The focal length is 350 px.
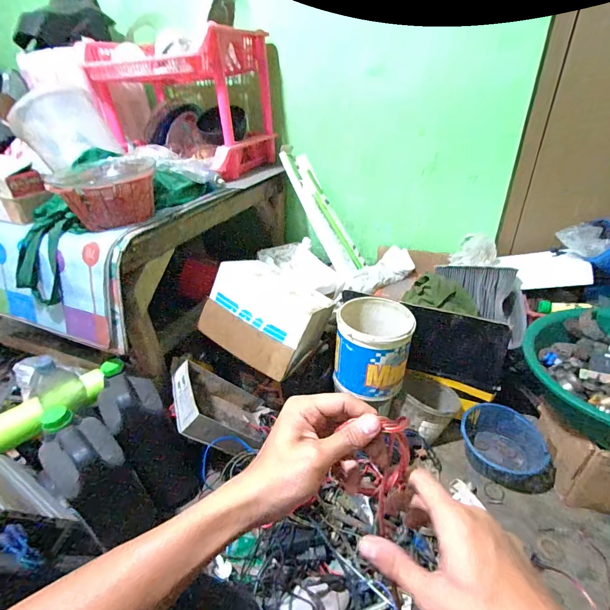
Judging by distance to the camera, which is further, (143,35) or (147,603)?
(143,35)

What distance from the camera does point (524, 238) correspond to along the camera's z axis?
1031 millimetres

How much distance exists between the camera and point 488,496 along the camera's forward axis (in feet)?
2.58

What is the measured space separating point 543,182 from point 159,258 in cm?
102.2

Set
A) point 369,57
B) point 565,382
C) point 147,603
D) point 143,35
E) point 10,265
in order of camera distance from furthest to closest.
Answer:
point 143,35
point 369,57
point 10,265
point 565,382
point 147,603

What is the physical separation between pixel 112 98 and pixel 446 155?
100.9 cm

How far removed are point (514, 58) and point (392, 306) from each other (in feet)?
2.13

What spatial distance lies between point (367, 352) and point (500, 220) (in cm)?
62.3

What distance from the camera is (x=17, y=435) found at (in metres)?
0.80

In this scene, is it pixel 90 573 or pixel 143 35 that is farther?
pixel 143 35

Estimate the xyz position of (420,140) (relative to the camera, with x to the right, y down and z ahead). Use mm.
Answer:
(325, -464, 976)

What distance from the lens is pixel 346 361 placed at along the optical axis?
2.668 feet

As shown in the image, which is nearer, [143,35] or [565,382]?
[565,382]

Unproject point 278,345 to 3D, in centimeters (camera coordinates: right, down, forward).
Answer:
(-6.1, 9.4, 79.9)

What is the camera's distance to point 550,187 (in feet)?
3.12

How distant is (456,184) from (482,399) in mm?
609

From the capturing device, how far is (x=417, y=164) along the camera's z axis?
1.02m

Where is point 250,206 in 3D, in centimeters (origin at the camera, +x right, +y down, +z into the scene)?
(-16.7, -30.0, 105.9)

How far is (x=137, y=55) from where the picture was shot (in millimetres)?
949

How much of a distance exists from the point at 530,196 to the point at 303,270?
0.69 metres

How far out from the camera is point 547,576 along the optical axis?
0.65 meters

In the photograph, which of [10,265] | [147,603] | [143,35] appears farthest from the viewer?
[143,35]

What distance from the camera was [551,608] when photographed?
8.27 inches
